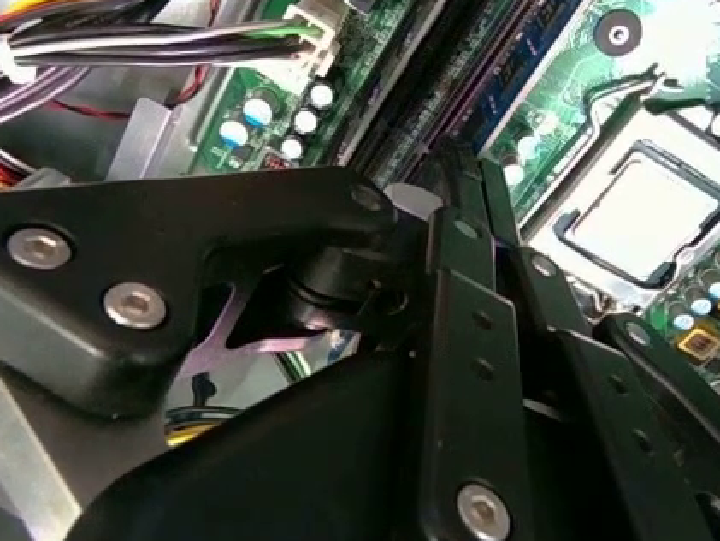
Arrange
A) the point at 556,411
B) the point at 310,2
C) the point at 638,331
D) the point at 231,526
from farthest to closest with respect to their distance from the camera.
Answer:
the point at 310,2 → the point at 638,331 → the point at 556,411 → the point at 231,526

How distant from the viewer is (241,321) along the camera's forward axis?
0.12m

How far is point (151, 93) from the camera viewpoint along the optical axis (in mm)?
204

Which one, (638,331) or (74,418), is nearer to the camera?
(74,418)

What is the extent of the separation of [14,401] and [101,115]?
15.7cm

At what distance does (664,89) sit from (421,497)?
0.472 feet

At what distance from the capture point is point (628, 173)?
0.18 meters

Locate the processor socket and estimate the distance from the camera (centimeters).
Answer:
[642, 209], 18.5 centimeters

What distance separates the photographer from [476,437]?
0.247 feet

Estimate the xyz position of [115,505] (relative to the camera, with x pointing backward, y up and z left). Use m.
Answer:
(-0.061, -0.020, 0.021)

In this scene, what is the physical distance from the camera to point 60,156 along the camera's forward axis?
223 mm

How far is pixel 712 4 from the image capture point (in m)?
0.16

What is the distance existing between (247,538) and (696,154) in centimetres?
16.0

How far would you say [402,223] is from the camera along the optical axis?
0.410ft

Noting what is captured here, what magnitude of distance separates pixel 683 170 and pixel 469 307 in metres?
0.11

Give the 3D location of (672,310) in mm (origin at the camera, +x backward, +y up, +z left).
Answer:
(-204, -12, -97)

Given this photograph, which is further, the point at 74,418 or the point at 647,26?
the point at 647,26

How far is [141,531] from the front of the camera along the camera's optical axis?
59mm
